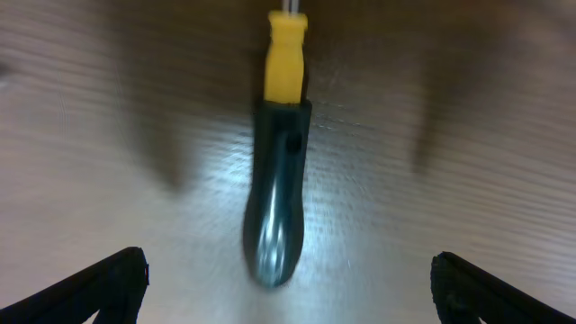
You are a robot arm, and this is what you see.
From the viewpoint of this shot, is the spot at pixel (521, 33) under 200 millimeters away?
yep
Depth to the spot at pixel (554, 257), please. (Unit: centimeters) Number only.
13.4
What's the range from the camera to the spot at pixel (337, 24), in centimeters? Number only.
8.6
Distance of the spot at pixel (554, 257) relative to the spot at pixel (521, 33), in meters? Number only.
0.108
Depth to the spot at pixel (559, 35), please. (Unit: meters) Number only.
0.089
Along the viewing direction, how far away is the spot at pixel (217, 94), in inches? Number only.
3.8
